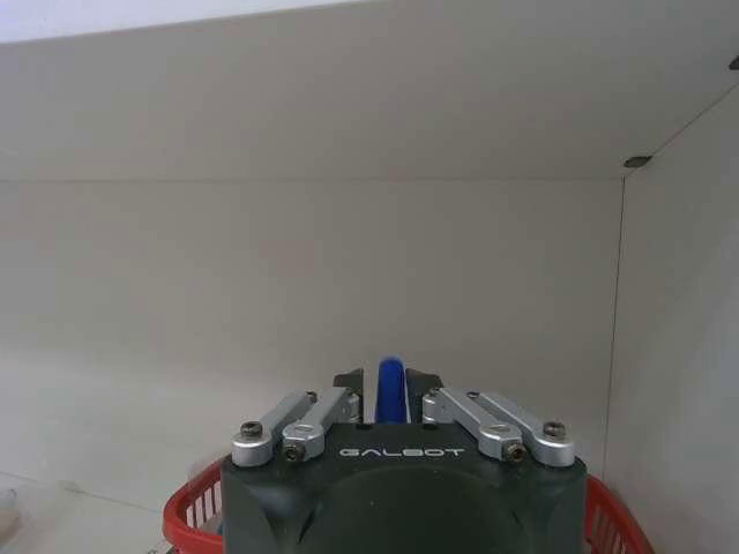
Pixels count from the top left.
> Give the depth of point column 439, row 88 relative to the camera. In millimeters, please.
Roughly 193 mm.
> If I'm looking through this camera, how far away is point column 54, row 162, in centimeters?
38.3 cm or so.
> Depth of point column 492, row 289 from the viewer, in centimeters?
Somewhere near 35.6 cm.
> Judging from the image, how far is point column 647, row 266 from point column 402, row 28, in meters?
My estimate is 0.210 m.
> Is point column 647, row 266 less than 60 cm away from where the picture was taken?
yes
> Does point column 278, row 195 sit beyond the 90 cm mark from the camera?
no
